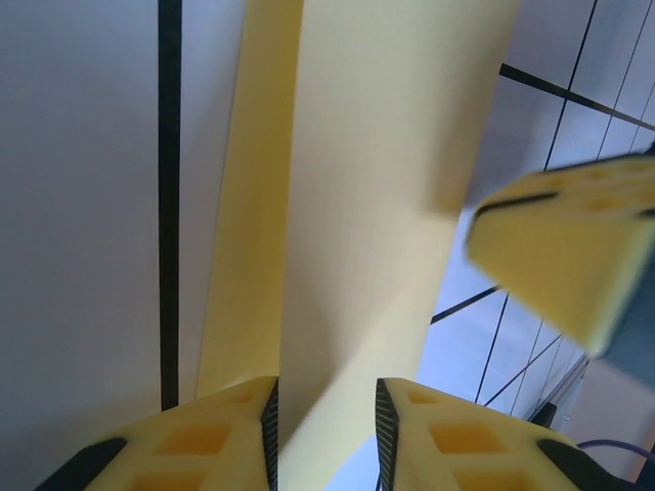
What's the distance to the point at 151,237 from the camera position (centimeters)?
7.5cm
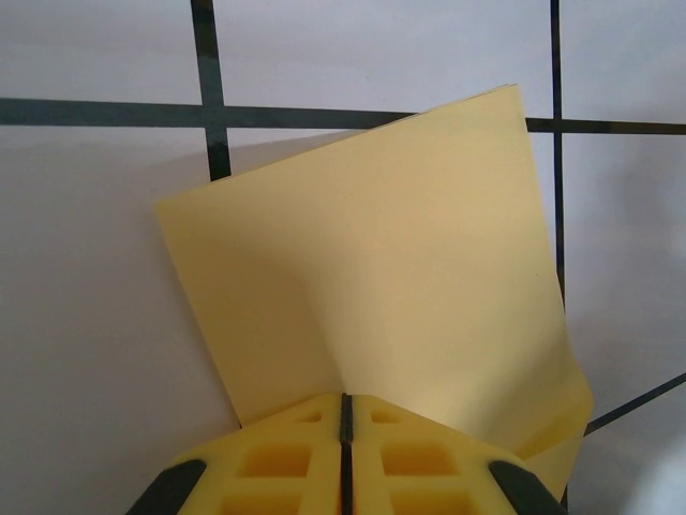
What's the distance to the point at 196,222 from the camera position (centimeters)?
7.7cm
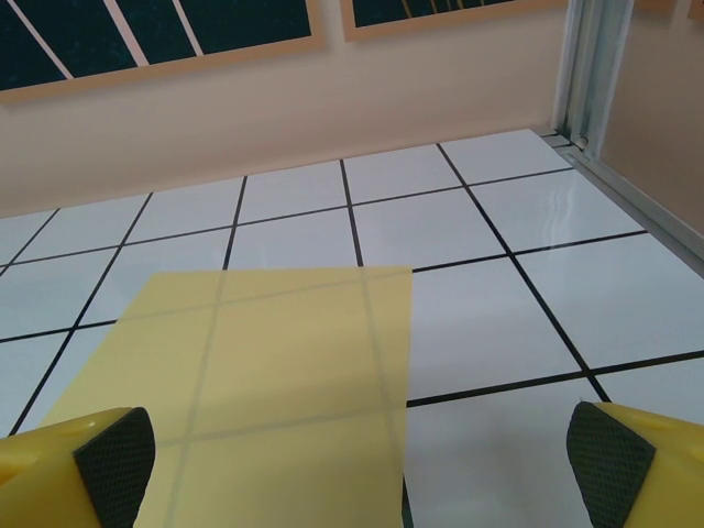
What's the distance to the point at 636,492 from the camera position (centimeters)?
7.2cm
